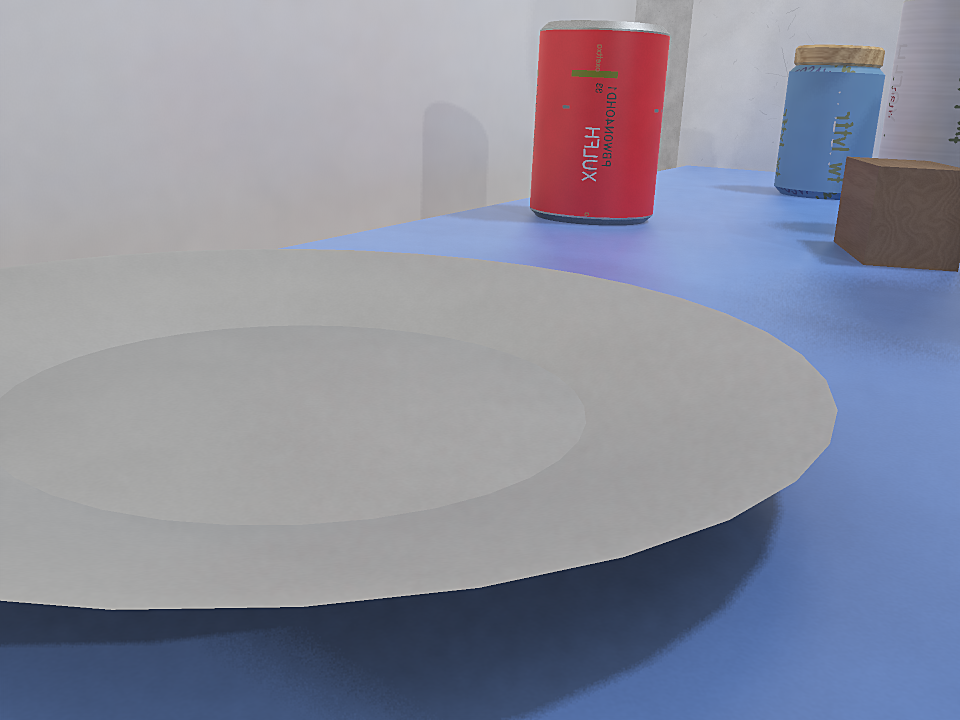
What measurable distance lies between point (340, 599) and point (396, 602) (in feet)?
0.114

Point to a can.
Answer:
(598, 121)

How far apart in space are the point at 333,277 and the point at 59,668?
0.600ft

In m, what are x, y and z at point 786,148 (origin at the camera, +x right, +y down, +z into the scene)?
(0.248, -0.171, 0.738)

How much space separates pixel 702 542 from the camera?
0.151m

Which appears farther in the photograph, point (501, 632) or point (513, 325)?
point (513, 325)

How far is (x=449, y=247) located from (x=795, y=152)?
420 millimetres

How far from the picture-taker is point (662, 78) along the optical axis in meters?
0.513

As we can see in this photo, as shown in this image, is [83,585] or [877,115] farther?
[877,115]

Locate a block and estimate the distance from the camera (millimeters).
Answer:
(900, 213), 419 millimeters

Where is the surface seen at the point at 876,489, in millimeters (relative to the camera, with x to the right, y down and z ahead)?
(76, 25, 175)

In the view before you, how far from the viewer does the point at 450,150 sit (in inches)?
27.69

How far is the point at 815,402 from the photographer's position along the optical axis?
0.168 metres

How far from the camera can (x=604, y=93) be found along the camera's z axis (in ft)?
1.631

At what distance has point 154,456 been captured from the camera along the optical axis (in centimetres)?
16.5

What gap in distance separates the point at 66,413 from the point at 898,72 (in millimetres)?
493

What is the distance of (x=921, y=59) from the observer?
501 mm

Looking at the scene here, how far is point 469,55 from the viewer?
70.6 centimetres

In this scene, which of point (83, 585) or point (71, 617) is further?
point (71, 617)
